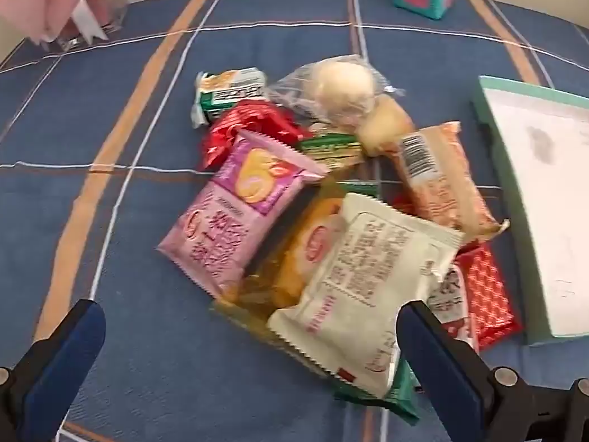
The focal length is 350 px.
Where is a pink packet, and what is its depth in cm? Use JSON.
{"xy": [214, 240], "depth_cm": 20.0}
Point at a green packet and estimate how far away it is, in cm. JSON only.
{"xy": [398, 400], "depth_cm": 13.1}
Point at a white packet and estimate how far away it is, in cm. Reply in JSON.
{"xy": [389, 258], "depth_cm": 14.3}
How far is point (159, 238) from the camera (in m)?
0.24
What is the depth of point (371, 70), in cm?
24.9
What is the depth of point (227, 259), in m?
0.20
